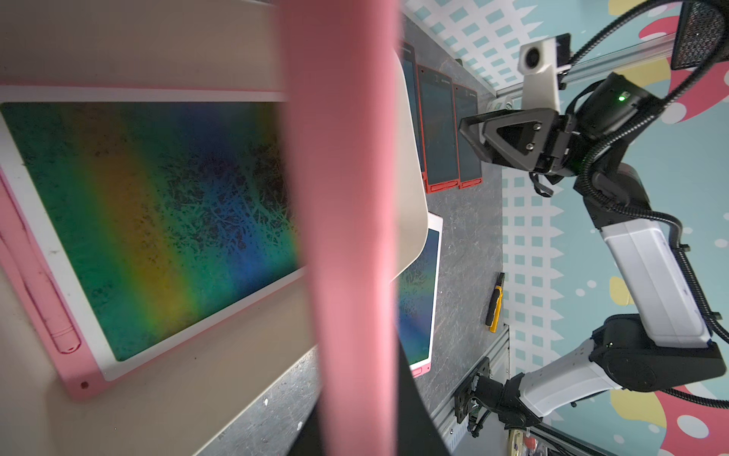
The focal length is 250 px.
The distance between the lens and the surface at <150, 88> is 0.201 m.
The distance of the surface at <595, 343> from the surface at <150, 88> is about 0.685 m.
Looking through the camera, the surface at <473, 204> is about 0.678 m away.
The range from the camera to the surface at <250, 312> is 0.251 m.
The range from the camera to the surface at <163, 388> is 0.191 m.
